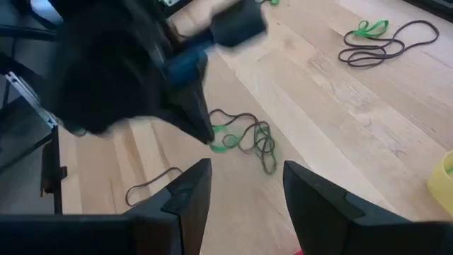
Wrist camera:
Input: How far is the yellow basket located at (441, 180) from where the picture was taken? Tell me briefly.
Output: 22.6 centimeters or so.
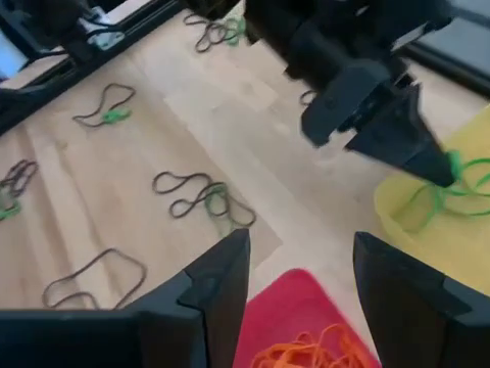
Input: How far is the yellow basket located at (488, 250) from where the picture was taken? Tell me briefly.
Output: 31.5 centimeters or so.
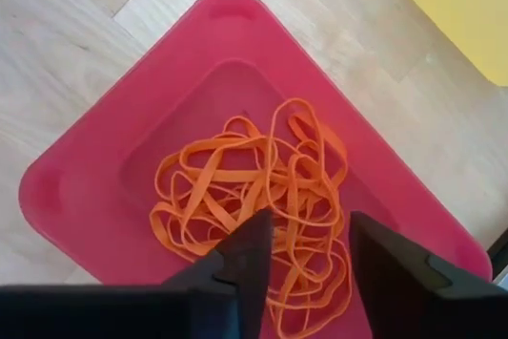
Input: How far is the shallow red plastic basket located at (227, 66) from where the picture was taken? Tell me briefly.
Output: 18.5 centimeters or so.
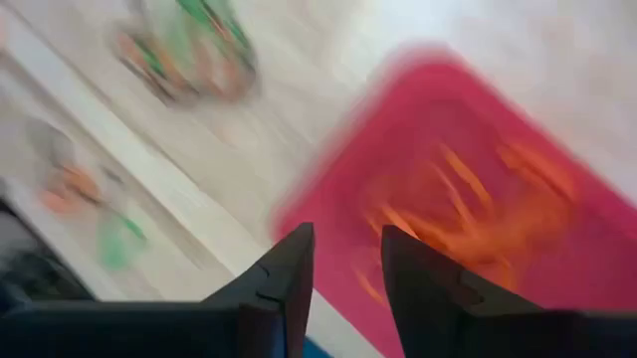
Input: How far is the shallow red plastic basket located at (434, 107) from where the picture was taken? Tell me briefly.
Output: 19.1 centimeters or so.
